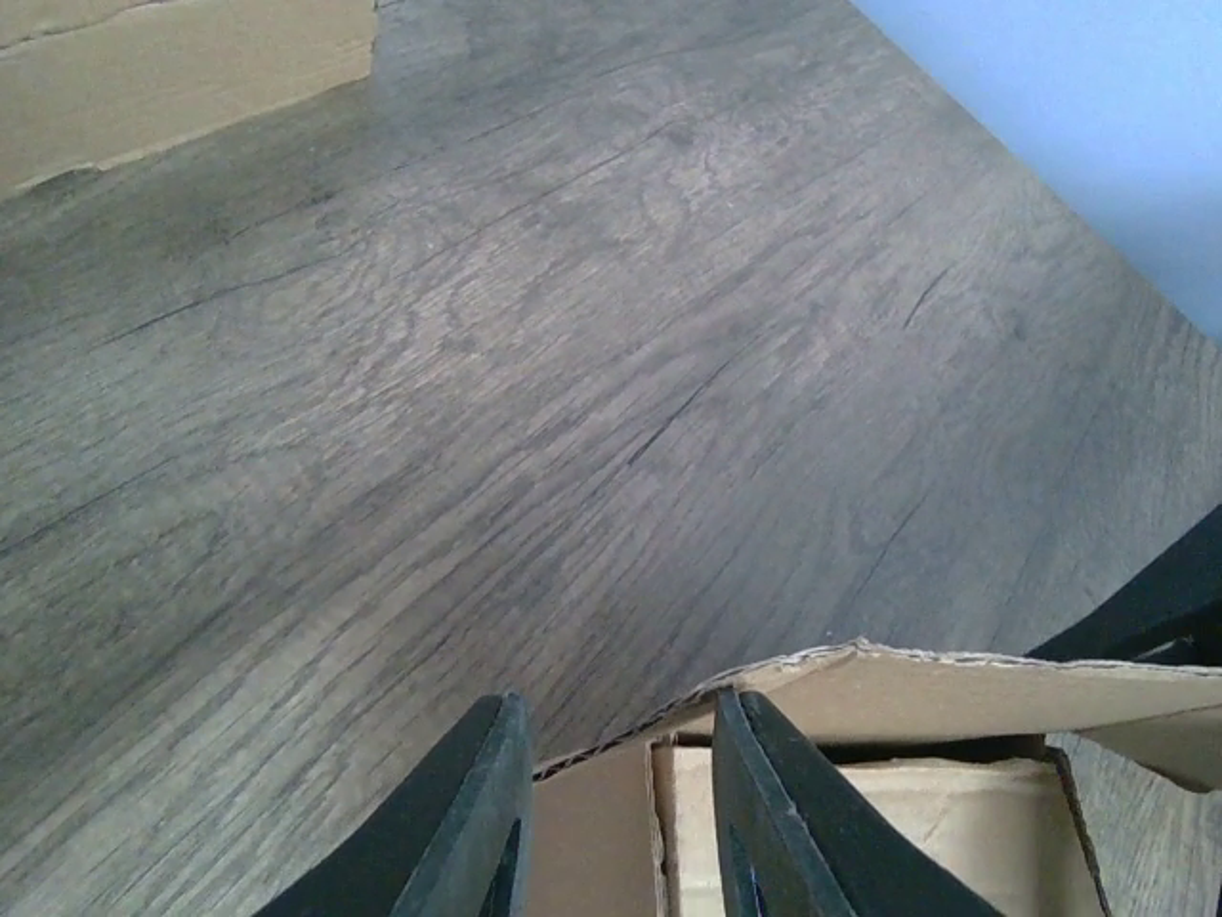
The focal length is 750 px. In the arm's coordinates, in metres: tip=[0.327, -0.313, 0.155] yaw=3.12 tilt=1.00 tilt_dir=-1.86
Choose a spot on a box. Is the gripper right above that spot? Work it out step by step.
Box: at (642, 810)
Going straight down, the gripper lands at: (434, 817)
Offset right in the image ≈ 0.020 m
Offset up in the image ≈ -0.005 m
Image right, in the arm's axes = (cos(yaw), sin(yaw)) = (cos(3.12), sin(3.12)) = (-1.000, 0.022)
Image up, in the arm's axes = (-sin(yaw), cos(yaw)) = (-0.022, -1.000)
Move = offset right × image right + offset up × image up = 0.020 × (-1.000, 0.022) + (-0.005) × (-0.022, -1.000) = (-0.020, 0.005) m
Target = tip + move = (0.327, -0.313) + (-0.020, 0.005) = (0.307, -0.308) m
Length of the move = √((-0.020)² + 0.005²) = 0.021 m
Lined up (within 0.02 m)? 0.021 ≥ 0.02, so no
